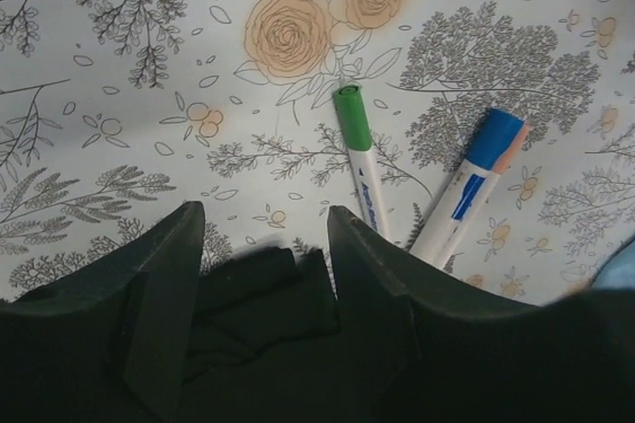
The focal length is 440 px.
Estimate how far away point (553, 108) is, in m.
0.25
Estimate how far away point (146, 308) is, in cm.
8.3
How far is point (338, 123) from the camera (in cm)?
21.5
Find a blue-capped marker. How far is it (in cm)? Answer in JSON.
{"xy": [501, 128], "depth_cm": 22.9}
